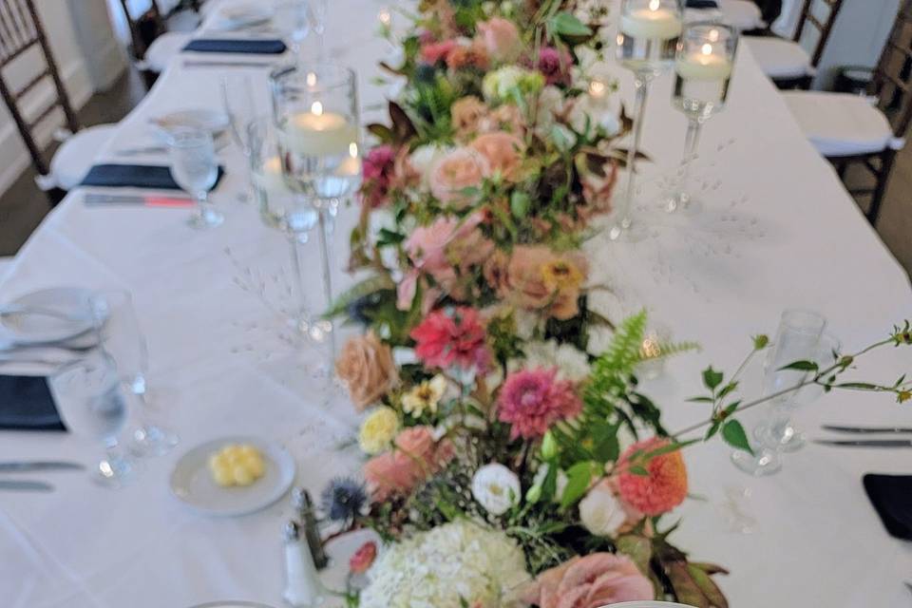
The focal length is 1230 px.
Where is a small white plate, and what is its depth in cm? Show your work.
Pixel: (232, 496)
Edge pixels: (171, 484), (294, 473)
Size in pixels = √((294 − 171)² + (484 − 473)²) = 123 px
Actual size ≈ 15.1 cm
Depth = focal length × actual size ÷ size in pixels = 1230 × 15.1 ÷ 123 = 151.0 cm
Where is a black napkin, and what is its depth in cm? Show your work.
Pixel: (134, 176)
Edge pixels: (86, 176), (219, 178)
Size in pixels = √((219 − 86)² + (178 − 176)²) = 133 px
Actual size ≈ 22.8 cm
Depth = focal length × actual size ÷ size in pixels = 1230 × 22.8 ÷ 133 = 210.9 cm
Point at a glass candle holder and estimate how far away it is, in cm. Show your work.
Pixel: (699, 90)
Edge pixels: (676, 210), (712, 22)
Size in pixels = √((712 − 676)² + (210 − 22)²) = 191 px
Actual size ≈ 30.8 cm
Depth = focal length × actual size ÷ size in pixels = 1230 × 30.8 ÷ 191 = 198.3 cm
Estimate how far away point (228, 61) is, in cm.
264.9
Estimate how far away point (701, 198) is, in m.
2.14
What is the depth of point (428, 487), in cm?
123.5
